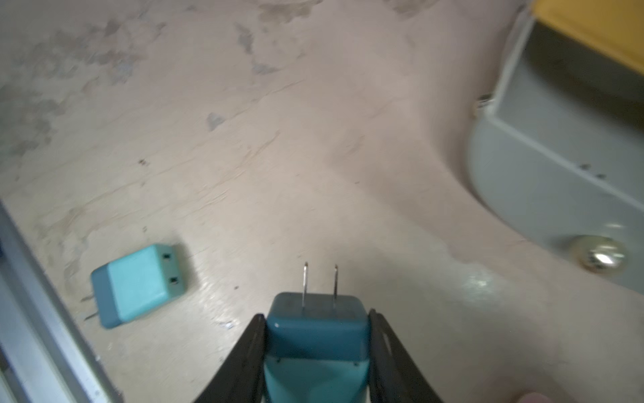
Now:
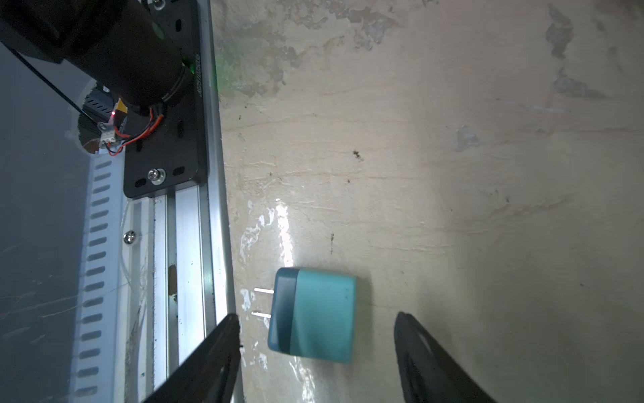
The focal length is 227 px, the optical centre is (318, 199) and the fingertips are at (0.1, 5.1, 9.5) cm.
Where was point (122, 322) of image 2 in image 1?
out of view
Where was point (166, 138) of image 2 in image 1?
out of view
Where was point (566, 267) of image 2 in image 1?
[288, 170]
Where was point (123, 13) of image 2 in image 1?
out of view
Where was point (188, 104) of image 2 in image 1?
out of view
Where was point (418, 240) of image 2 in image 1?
[206, 198]
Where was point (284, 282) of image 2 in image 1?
[98, 277]
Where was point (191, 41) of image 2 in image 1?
out of view
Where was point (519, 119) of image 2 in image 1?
[240, 97]
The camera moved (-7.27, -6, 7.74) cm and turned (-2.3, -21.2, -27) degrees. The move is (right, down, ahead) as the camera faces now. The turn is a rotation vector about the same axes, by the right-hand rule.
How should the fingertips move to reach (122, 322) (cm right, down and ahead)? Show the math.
Match in image 1: out of view, so can't triangulate
Estimated depth ≈ 16.4 cm
Right of the camera ≈ -14.2 cm
Down from the camera ≈ 8.4 cm
Offset = (right, down, depth) - fingertips = (-14.2, 8.4, 16.4) - (0.1, 5.1, 9.5) = (-14.3, 3.3, 6.9) cm
If I closed now, would that point be between the fingertips? no
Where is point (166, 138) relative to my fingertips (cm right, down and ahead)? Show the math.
Match in image 1: out of view, so can't triangulate
Estimated depth ≈ 19.0 cm
Right of the camera ≈ -12.7 cm
Down from the camera ≈ -4.7 cm
Offset = (right, down, depth) - fingertips = (-12.7, -4.7, 19.0) - (0.1, 5.1, 9.5) = (-12.8, -9.8, 9.5) cm
If I closed now, would that point be between the fingertips? no
